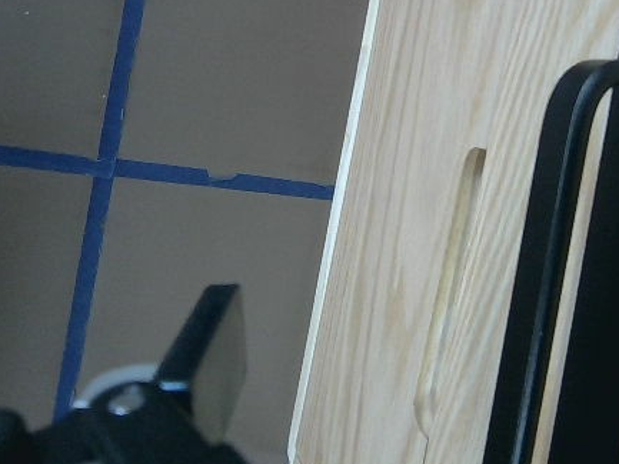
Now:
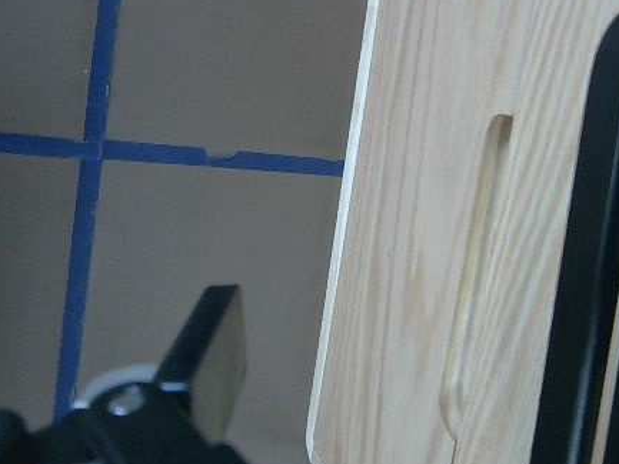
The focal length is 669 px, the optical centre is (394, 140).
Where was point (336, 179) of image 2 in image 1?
[327, 202]
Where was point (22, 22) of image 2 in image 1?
[49, 49]
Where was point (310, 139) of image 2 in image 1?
[304, 165]
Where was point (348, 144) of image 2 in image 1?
[338, 171]
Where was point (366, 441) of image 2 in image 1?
[346, 446]
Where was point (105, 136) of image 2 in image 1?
[117, 155]
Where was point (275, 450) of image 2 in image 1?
[258, 457]
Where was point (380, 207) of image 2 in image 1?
[367, 229]
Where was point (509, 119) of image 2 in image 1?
[483, 152]
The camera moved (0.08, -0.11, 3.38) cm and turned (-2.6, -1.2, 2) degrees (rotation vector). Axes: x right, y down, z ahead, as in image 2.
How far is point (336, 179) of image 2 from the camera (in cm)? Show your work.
Match in image 1: (327, 202)
Lens distortion: small
With the camera's turn undone = (327, 202) rotated by (2.6, 1.2, -2) degrees = (343, 173)
Parallax in x = 343 - 336 = 7 px, too small to triangulate
Depth by eye ~ 38.4 cm
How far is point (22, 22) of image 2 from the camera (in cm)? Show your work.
Match in image 1: (49, 49)
Lens distortion: small
With the camera's turn undone = (49, 49) rotated by (2.6, 1.2, -2) degrees = (61, 31)
Parallax in x = 61 - 22 = 39 px
Pixels from centre = 61 - 394 = -333 px
Depth = (focal length * move right - pixels from centre * move ahead) / parallax = (669 * 0.08 - (-333) * 3.38) / 39 = (53.52 - (-1125.54)) / 39 = 1179.06 / 39 = 30.2 cm
